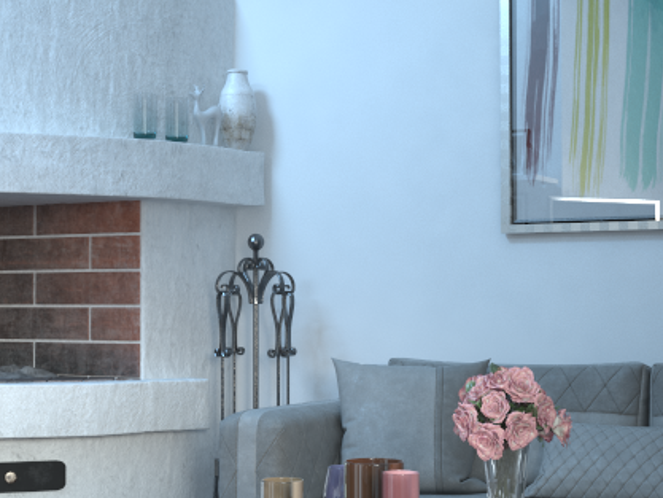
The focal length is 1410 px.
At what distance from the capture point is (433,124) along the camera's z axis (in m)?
5.62

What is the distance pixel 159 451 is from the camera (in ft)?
18.4

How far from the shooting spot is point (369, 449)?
4.57m

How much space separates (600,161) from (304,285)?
1.35 m

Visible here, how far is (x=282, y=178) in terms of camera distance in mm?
5942

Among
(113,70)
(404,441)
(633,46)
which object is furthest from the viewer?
(113,70)

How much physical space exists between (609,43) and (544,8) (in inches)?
11.6

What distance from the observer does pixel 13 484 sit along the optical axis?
17.4ft

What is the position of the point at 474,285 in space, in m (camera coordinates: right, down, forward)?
(0.56, 0.14, 5.52)

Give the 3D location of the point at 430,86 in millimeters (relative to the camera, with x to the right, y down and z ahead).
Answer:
(391, -645, 5638)

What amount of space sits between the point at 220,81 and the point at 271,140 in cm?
33

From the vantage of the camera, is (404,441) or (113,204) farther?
(113,204)

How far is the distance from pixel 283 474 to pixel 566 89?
1892 millimetres

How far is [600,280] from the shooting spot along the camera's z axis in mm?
5284

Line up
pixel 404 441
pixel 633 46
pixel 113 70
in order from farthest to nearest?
pixel 113 70 > pixel 633 46 > pixel 404 441

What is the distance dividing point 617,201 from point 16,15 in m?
2.38

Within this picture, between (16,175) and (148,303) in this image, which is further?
(148,303)

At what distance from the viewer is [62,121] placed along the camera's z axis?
5.46m

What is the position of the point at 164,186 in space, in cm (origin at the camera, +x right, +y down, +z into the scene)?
(-66, -24, 552)

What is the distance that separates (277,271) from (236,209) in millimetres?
629

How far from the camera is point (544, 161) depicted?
211 inches

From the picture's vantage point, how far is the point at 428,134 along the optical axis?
18.5 ft

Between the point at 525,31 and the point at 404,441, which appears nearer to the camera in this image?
the point at 404,441
